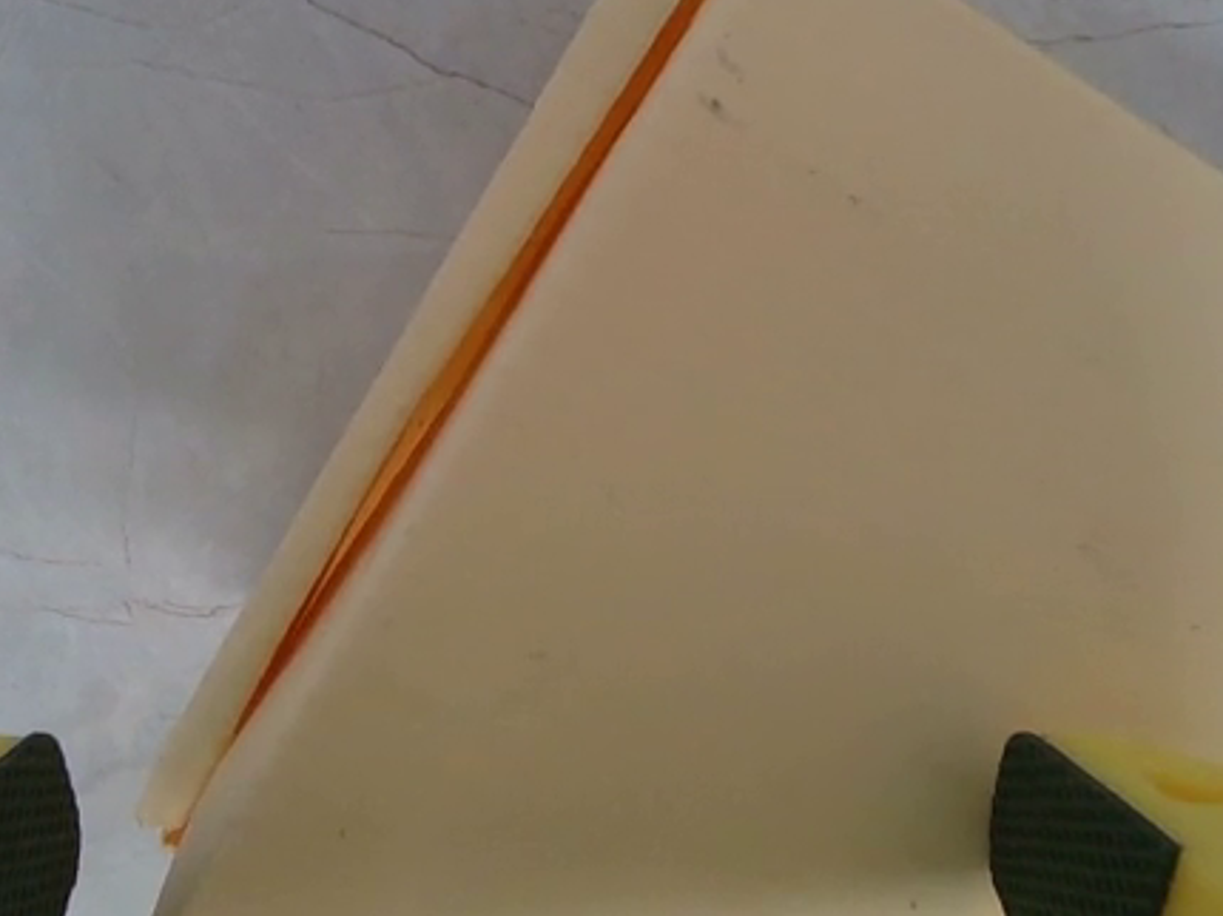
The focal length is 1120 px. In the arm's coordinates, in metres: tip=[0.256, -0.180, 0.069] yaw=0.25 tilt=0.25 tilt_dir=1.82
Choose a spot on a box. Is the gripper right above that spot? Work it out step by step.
Box: pixel (848, 541)
Spot straight below the gripper: (528, 796)
Gap right in the image ≈ 0.027 m
Gap up in the image ≈ 0.020 m
Image right, in the arm's axes = (cos(yaw), sin(yaw)) = (cos(0.25), sin(0.25)) = (0.969, 0.247)
Image up, in the arm's axes = (-sin(yaw), cos(yaw)) = (-0.247, 0.969)
Move = gap right × image right + gap up × image up = 0.027 × (0.969, 0.247) + 0.020 × (-0.247, 0.969) = (0.021, 0.026) m
New position = tip + move = (0.256, -0.180) + (0.021, 0.026) = (0.277, -0.154) m
Length of the move = √(0.021² + 0.026²) = 0.033 m
Lined up (within 0.02 m)? 0.033 ≥ 0.02, so no
